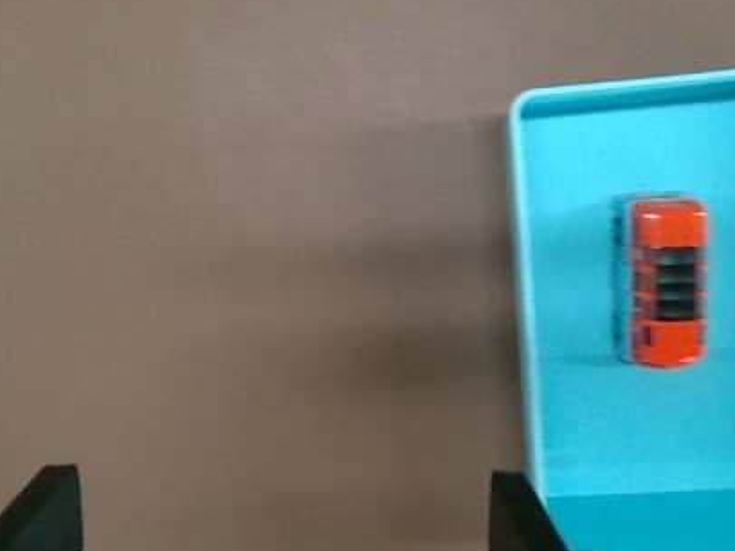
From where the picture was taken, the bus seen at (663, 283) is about 45.6 cm away.
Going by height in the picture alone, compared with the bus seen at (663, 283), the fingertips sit lower.
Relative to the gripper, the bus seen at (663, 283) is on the right.
